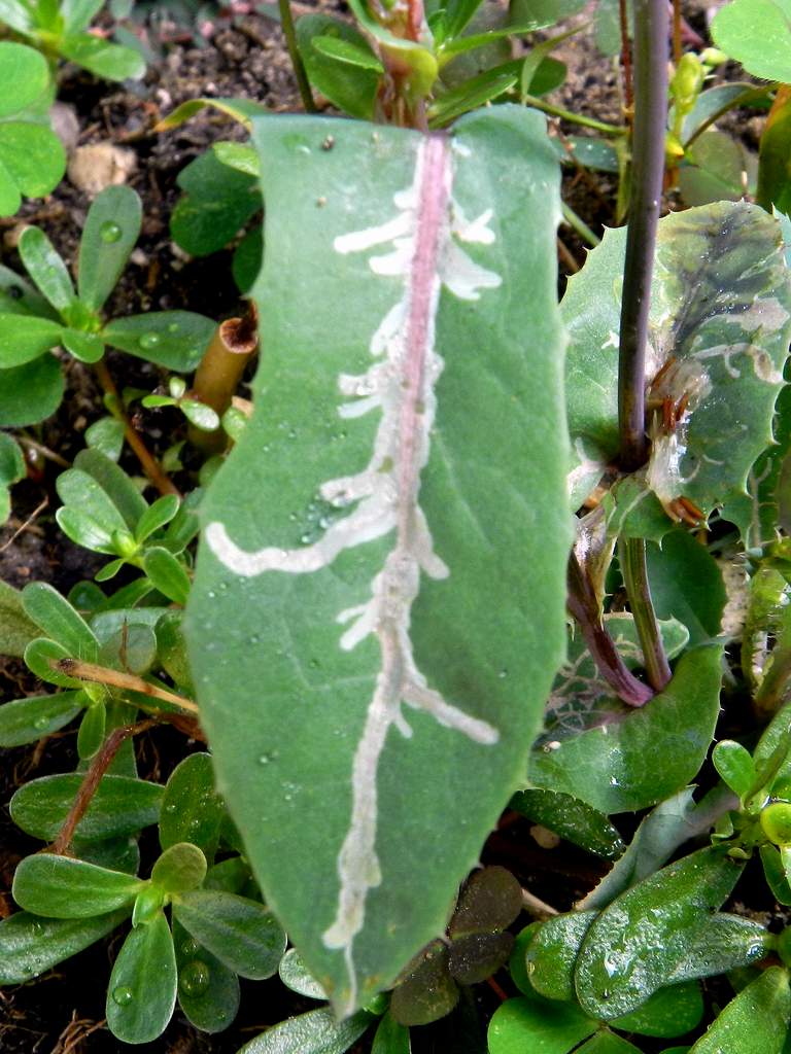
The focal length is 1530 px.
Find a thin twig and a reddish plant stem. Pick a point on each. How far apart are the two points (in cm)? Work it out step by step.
Thin twig: at (119, 681), depth ≈ 16.4 cm
Reddish plant stem: at (94, 783), depth ≈ 16.3 cm
Difference in the image plane ≈ 1.1 cm
Depth difference = 16.4 - 16.3 = 0.1 cm
Distance = sqrt(difference in the image plane^2 + depth difference^2) = sqrt(1.1^2 + 0.1^2) = 1.1 cm
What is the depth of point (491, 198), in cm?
13.0
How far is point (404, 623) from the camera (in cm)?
12.7
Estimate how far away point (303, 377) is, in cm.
12.6
